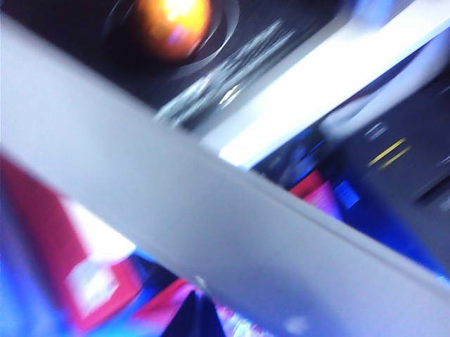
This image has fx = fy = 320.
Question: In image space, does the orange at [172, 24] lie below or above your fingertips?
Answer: In the photo, the orange at [172, 24] is above the fingertips.

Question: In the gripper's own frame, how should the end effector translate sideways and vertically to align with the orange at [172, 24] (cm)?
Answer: Move the gripper 5.6 cm to the left and 4.9 cm up.

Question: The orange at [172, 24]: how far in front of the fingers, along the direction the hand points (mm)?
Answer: 310 mm more.

